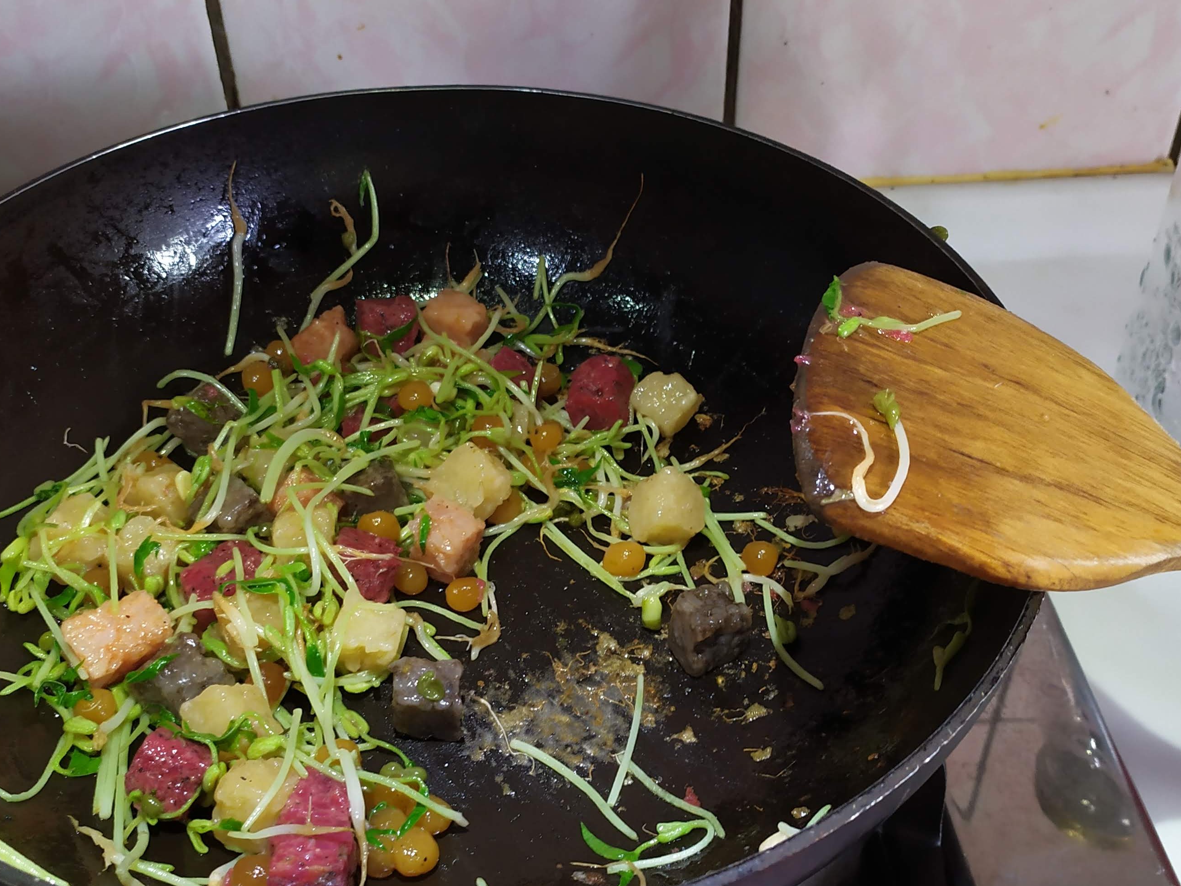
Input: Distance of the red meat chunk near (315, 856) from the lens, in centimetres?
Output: 37.0
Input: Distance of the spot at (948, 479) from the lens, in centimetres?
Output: 36.8
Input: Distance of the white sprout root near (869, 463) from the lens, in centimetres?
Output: 36.9
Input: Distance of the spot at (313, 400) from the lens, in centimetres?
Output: 48.8
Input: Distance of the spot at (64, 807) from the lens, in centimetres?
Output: 39.8
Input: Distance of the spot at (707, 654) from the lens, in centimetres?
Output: 42.8
